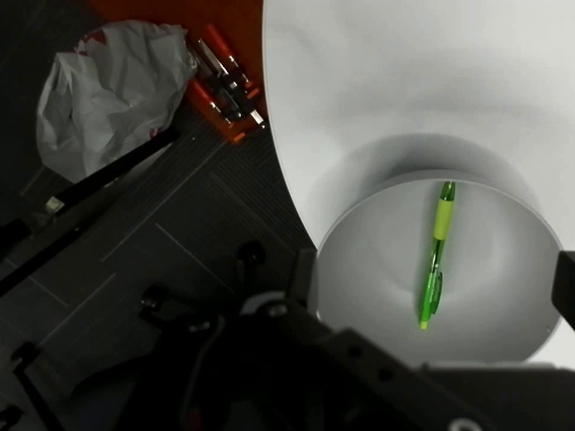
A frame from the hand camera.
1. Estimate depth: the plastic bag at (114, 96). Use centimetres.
about 81.3 centimetres
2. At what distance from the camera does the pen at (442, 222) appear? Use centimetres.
about 32.8 centimetres
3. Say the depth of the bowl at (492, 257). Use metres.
about 0.343 metres
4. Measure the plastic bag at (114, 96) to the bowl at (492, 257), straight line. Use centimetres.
about 76.6 centimetres
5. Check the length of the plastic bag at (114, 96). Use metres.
about 0.339 metres
